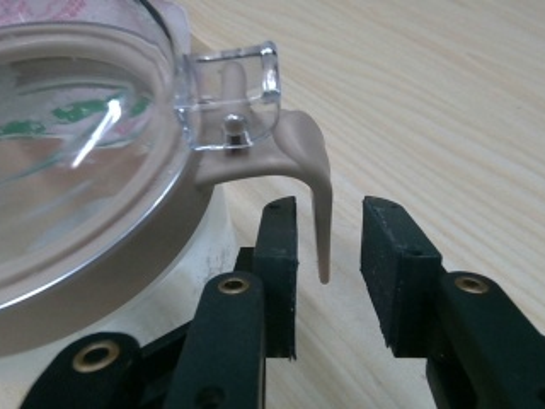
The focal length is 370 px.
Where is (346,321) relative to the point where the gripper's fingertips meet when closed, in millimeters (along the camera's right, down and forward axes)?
(13, 39, 32)

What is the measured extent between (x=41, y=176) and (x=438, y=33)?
0.263m

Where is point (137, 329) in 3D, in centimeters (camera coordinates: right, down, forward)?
(-4.7, 4.4, 13.3)

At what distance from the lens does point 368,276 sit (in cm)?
9.8

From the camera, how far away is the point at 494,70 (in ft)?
0.755

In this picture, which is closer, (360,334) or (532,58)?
(360,334)

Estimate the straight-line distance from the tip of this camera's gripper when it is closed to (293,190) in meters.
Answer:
0.071

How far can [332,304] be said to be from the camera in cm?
14.7

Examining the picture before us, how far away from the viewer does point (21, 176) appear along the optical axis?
0.175 metres

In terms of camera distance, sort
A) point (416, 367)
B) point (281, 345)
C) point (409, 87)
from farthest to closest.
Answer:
point (409, 87) > point (416, 367) > point (281, 345)

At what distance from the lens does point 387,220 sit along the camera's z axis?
88 mm

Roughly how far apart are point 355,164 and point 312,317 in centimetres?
8.3

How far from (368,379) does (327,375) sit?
1.5cm

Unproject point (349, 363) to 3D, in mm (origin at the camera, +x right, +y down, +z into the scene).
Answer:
(29, 58, 134)

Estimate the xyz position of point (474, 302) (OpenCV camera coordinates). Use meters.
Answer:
(0.036, 0.017, 0.063)

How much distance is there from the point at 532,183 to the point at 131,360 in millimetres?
197

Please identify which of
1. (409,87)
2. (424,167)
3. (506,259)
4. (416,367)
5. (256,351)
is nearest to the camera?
(256,351)

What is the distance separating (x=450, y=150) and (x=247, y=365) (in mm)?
179

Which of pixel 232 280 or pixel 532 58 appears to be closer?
pixel 232 280

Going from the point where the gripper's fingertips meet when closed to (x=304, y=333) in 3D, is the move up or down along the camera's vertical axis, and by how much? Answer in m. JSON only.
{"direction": "down", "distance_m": 0.043}

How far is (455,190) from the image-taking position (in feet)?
0.579

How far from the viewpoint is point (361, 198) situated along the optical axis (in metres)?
0.176

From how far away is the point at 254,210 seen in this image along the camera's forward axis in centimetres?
17.5

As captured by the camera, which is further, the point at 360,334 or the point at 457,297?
the point at 360,334

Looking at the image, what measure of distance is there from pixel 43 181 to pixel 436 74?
0.228 meters

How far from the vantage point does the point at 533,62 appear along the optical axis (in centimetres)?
23.4

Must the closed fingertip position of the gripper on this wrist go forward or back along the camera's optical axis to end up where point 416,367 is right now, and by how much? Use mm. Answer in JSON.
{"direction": "forward", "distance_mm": 20}
